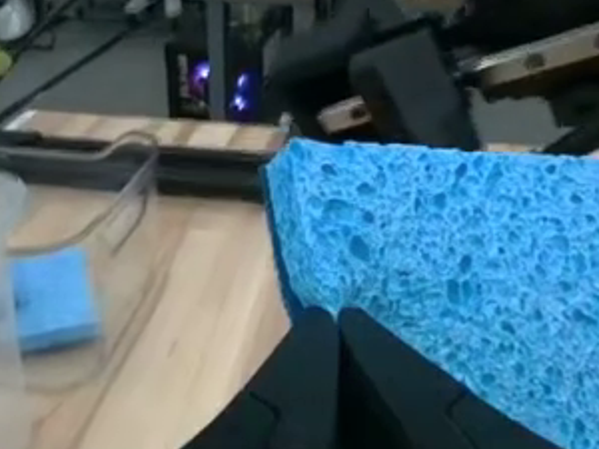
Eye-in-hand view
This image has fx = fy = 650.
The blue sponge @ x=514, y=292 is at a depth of 5.4in.
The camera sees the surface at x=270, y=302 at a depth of 18.2in.
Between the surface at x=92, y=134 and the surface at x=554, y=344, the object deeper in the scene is the surface at x=92, y=134.
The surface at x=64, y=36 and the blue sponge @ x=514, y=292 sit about 175.0in from each other.
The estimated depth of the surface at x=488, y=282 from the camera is 5.3in.
